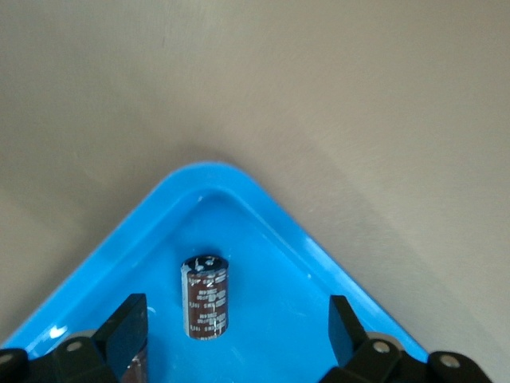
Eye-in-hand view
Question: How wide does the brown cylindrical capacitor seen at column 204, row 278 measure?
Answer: 27 millimetres.

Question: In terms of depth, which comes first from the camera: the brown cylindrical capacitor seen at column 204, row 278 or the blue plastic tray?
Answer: The brown cylindrical capacitor.

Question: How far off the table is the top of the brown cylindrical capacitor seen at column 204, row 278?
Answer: 37 millimetres.

